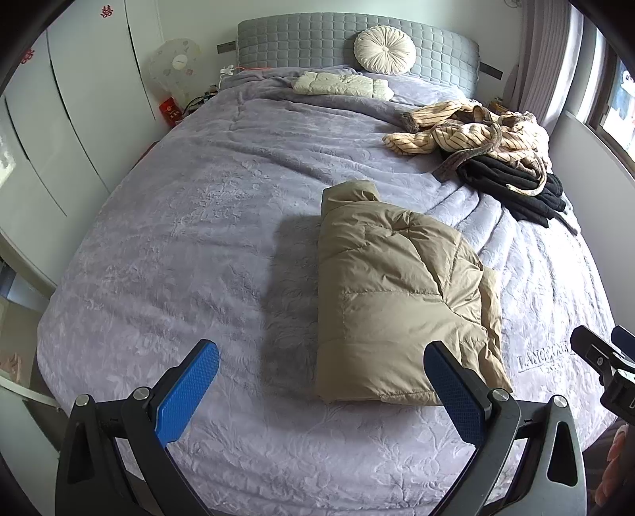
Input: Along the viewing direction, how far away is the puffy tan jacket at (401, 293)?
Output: 319 mm
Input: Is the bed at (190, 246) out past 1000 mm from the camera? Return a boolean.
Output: false
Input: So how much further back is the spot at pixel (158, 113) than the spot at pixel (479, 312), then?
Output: 1033 mm
